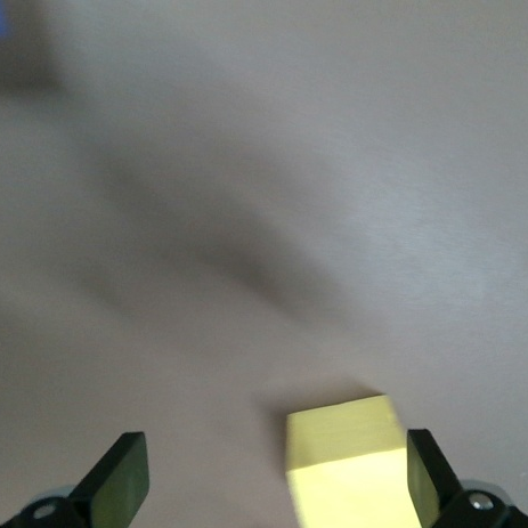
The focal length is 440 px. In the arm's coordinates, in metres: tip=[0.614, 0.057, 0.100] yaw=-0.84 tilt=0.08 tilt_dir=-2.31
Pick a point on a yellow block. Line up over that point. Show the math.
Yellow block: at (346, 449)
Where the gripper would land: (286, 340)
Gap right in the image ~ 0.032 m
Gap up in the image ~ -0.044 m
Image right, in the arm's axes = (cos(yaw), sin(yaw)) = (cos(-0.84), sin(-0.84)) = (0.667, -0.745)
Image up, in the arm's axes = (-sin(yaw), cos(yaw)) = (0.745, 0.667)
Move = gap right * image right + gap up * image up = 0.032 * (0.667, -0.745) + (-0.044) * (0.745, 0.667) = (-0.011, -0.053) m
New position = tip + move = (0.614, 0.057) + (-0.011, -0.053) = (0.603, 0.004) m
Length of the move = sqrt((-0.011)**2 + (-0.053)**2) = 0.054 m
Already lined up (within 0.02 m)? 0.054 >= 0.02, so no
